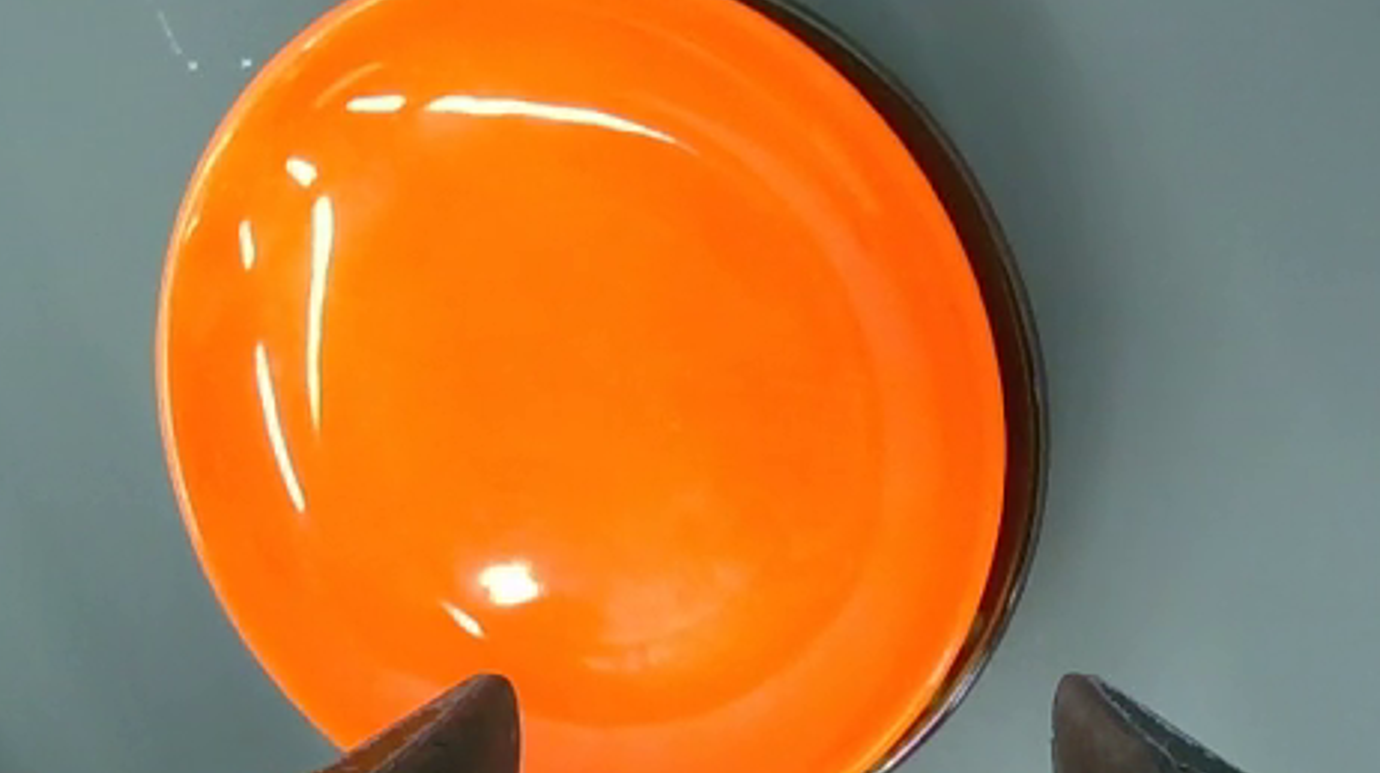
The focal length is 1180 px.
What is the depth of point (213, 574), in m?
0.217
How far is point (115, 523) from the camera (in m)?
0.257
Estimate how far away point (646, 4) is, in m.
0.176
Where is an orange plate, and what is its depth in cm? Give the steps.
Pixel: (577, 365)
Edges: (191, 185), (975, 607)
Size in pixels = √((975 − 191)² + (607 − 185)²) = 890 px
True size ≈ 15.2 cm
Distance from the camera = focal length × true size ÷ size in pixels = 1180 × 15.2 ÷ 890 = 20.2 cm
